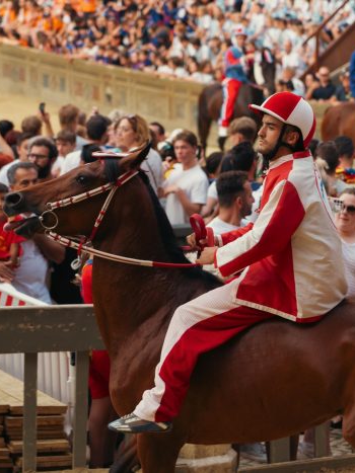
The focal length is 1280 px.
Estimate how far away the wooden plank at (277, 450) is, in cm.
843.8
